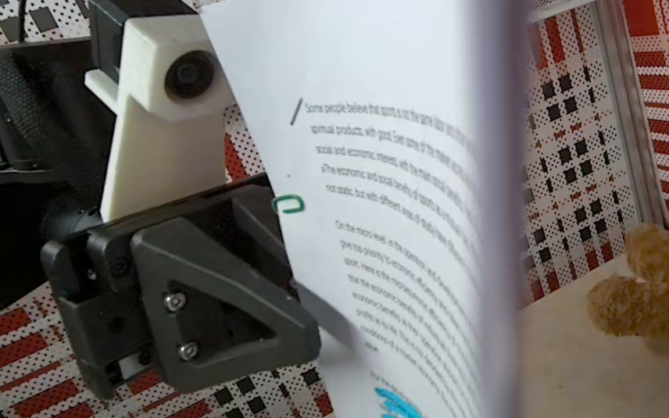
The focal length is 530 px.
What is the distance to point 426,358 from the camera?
14.9cm

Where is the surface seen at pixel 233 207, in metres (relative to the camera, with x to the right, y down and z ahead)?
(-0.041, -0.001, 0.258)

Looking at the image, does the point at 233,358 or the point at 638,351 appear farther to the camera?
the point at 638,351

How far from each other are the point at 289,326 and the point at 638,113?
0.750m

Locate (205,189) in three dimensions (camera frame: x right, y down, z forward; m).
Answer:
(-0.054, -0.009, 0.270)

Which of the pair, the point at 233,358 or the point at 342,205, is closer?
the point at 342,205

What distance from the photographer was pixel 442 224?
119 mm

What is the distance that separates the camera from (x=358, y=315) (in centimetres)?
17.8

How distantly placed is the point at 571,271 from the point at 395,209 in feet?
2.601

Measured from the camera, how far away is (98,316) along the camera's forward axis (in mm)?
241

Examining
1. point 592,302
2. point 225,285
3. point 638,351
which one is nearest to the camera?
point 225,285

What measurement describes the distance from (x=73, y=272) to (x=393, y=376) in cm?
13.6

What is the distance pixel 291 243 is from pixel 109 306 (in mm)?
87

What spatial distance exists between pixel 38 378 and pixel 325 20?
2.541 ft

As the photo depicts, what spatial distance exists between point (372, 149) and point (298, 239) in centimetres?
6.6

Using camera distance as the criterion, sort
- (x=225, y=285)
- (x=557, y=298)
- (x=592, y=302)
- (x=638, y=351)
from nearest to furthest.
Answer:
(x=225, y=285)
(x=592, y=302)
(x=638, y=351)
(x=557, y=298)

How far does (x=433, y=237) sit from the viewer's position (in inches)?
4.88

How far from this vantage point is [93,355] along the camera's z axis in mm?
243

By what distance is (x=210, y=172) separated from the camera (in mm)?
267

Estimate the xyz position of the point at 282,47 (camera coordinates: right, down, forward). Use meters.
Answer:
(-0.012, -0.042, 0.155)

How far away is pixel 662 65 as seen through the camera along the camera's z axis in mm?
651

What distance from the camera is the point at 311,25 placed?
0.138 m
